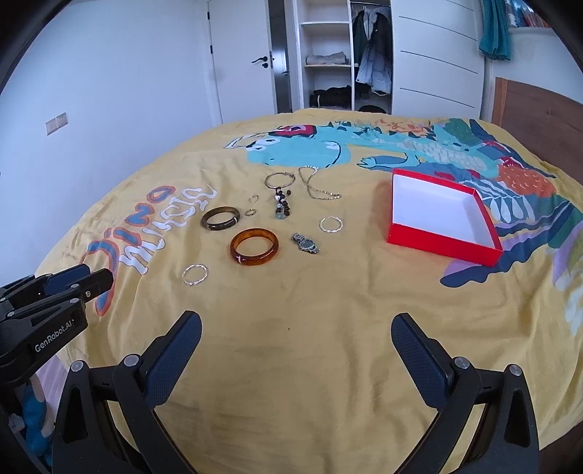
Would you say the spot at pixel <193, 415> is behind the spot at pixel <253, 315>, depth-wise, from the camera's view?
no

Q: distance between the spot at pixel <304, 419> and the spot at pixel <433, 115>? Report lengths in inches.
71.6

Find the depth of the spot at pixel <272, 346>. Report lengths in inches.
8.7

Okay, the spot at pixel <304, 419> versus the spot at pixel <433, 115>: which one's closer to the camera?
spot at pixel <304, 419>

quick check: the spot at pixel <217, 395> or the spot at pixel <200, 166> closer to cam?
spot at pixel <217, 395>

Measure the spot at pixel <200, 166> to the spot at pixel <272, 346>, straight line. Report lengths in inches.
23.1

